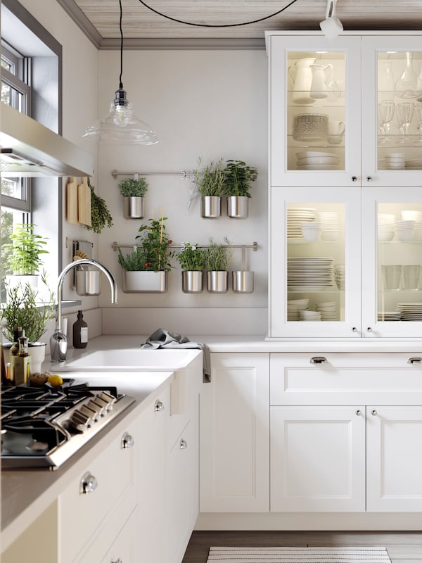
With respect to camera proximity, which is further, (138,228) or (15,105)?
(138,228)

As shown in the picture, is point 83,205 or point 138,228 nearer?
point 83,205

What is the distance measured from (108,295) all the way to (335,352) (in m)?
1.36

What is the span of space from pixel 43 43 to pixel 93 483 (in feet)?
6.55

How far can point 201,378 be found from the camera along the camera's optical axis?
8.86ft

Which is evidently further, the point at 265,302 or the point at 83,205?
the point at 265,302

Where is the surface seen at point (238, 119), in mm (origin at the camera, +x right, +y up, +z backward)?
(159, 923, -3381)

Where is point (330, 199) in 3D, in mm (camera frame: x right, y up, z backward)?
(610, 417, -3008)

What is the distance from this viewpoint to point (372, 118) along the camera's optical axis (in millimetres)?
2994

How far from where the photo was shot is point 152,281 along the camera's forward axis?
10.6 feet

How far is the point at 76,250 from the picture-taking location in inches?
114

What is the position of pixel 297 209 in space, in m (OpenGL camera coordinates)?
(0.44, 0.37, -3.03)

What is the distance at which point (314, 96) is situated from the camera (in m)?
3.03

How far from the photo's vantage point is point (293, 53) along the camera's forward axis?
3014mm

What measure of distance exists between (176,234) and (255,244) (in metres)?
0.45

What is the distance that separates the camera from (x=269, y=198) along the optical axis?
3008 millimetres

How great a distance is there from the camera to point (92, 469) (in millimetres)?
1198

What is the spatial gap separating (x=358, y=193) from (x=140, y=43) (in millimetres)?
1505

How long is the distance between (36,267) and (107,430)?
4.03ft

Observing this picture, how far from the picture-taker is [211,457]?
284 centimetres

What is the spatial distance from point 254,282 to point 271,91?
1.04 m
